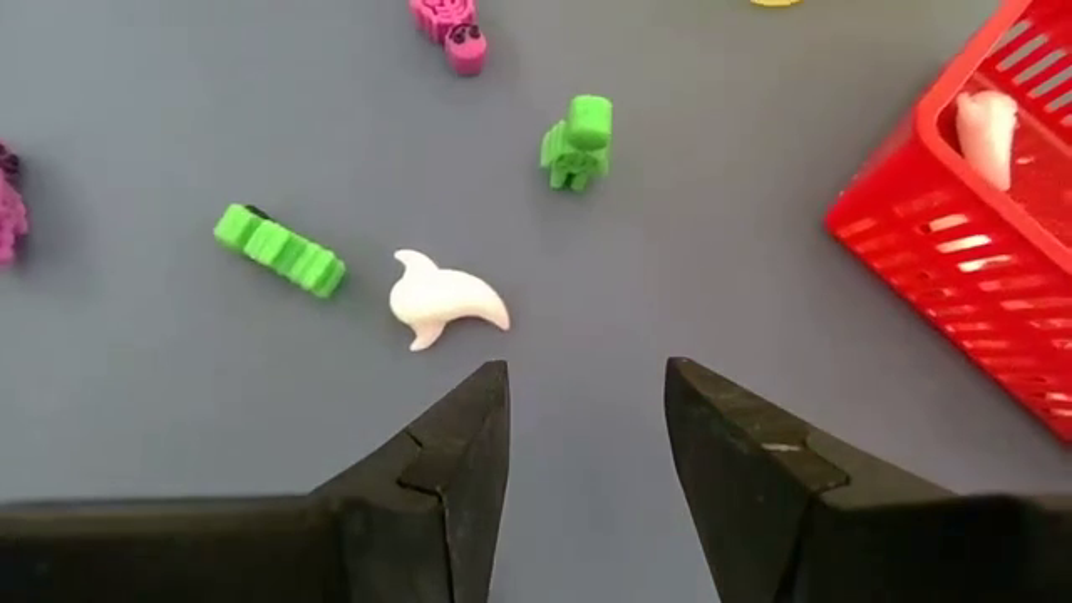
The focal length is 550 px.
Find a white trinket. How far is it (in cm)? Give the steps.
Location: (443, 302)
Endpoints: (389, 305), (485, 282)
Size in pixels = sqrt((485 - 389)**2 + (305 - 282)**2) = 99 px
Actual size ~ 2.6 cm
Depth = focal length * actual size / size in pixels = 550 * 2.6 / 99 = 14.4 cm
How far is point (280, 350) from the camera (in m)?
0.144
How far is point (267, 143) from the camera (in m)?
0.155
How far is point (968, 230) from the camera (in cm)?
12.4
